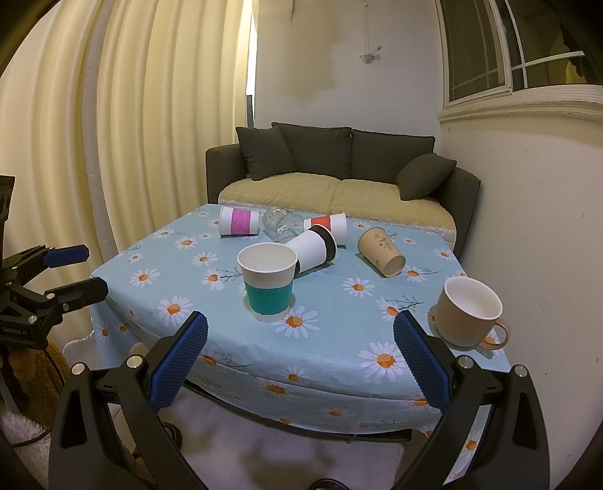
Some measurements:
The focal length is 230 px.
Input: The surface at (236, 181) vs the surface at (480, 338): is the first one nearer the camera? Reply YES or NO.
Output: NO
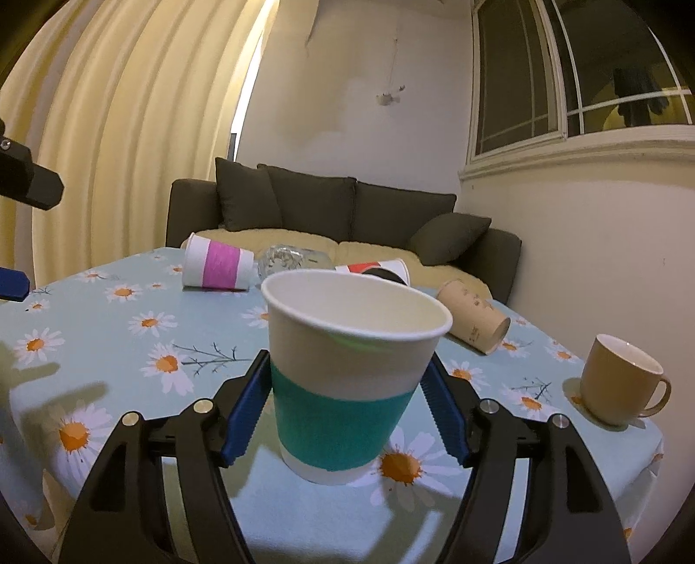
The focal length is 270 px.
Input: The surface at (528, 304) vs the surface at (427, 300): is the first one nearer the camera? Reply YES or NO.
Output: NO
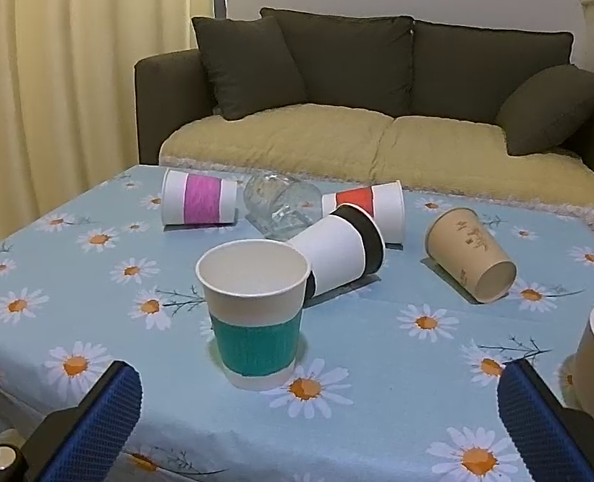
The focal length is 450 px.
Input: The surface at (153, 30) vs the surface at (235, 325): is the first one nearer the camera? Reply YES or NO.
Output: NO
